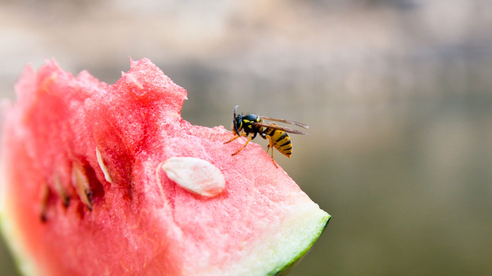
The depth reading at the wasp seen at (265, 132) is 76 mm.
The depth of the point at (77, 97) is 73 mm.
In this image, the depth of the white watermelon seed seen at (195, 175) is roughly 56 mm.
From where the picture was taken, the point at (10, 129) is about 70 mm away.
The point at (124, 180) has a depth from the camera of 66 mm.
